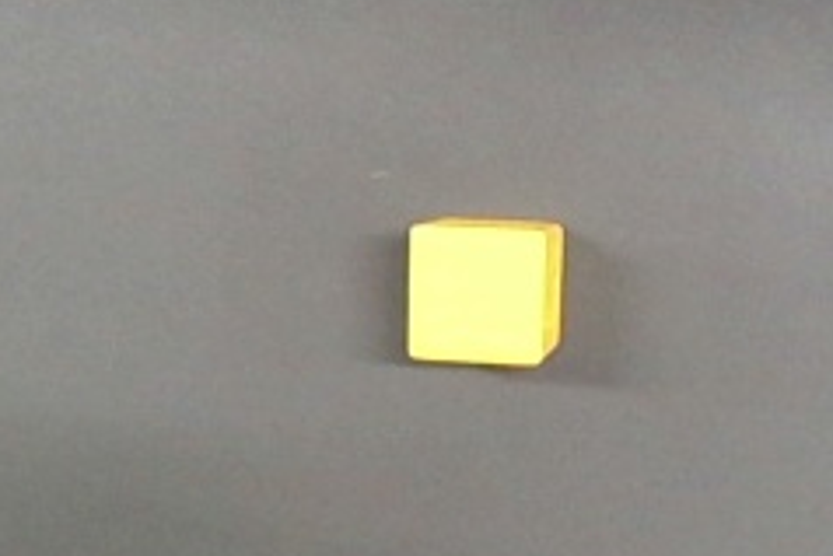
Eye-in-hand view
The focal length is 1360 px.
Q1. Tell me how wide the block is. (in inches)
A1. 2.2

